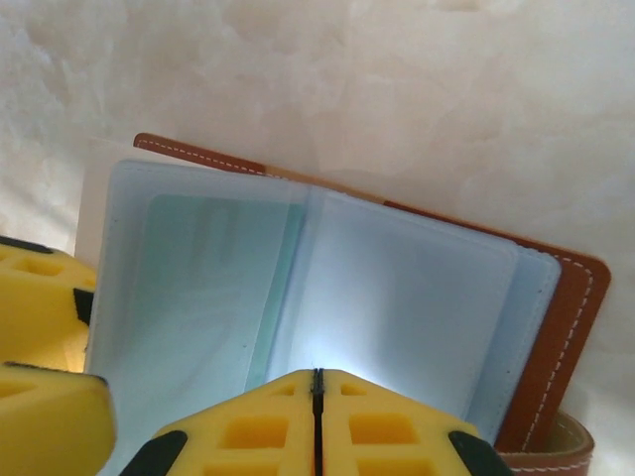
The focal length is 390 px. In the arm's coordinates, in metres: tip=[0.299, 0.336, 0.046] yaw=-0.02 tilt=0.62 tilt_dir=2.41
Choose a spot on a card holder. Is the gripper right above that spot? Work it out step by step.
Card holder: pixel (561, 298)
Spot straight below the gripper: (366, 352)
Error right in the image ≈ 0.051 m
Error up in the image ≈ 0.021 m
Image right, in the arm's axes = (cos(yaw), sin(yaw)) = (cos(-0.02), sin(-0.02)) = (1.000, -0.020)
Image up, in the arm's axes = (-sin(yaw), cos(yaw)) = (0.020, 1.000)
Move = error right × image right + error up × image up = 0.051 × (1.000, -0.020) + 0.021 × (0.020, 1.000) = (0.051, 0.020) m
New position = tip + move = (0.299, 0.336) + (0.051, 0.020) = (0.350, 0.356) m
Distance to move = √(0.051² + 0.020²) = 0.055 m
Lined up (within 0.02 m)? 0.055 ≥ 0.02, so no
